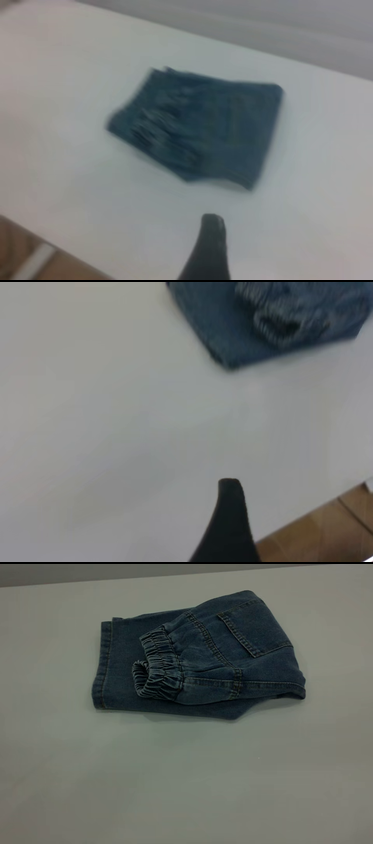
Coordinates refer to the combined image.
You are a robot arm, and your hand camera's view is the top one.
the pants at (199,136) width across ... 0.289 meters
